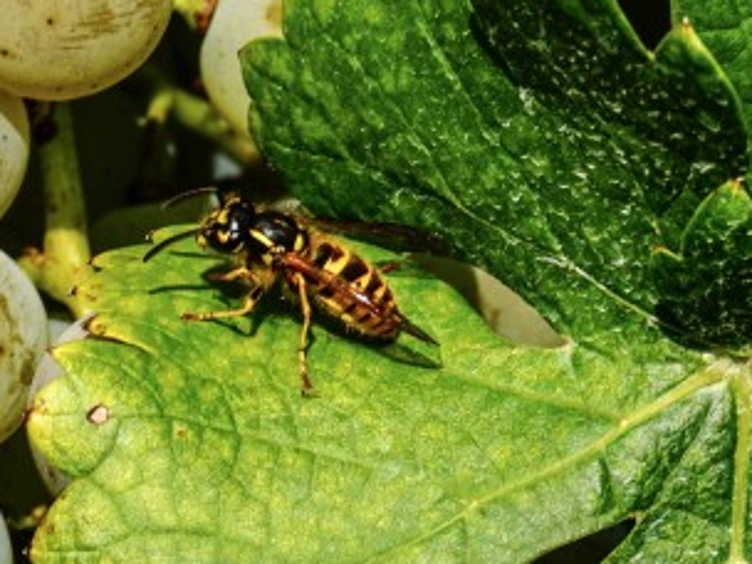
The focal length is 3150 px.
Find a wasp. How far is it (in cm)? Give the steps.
Pixel: (298, 273)
Endpoints: (176, 199), (439, 342)
Apparent size = √((439 - 176)² + (342 - 199)²) = 299 px
Real size ≈ 1.7 cm
Depth = focal length · real size / apparent size = 3150 · 1.7 / 299 = 17.9 cm
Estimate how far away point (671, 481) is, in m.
0.18
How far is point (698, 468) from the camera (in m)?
0.18
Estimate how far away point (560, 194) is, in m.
0.18
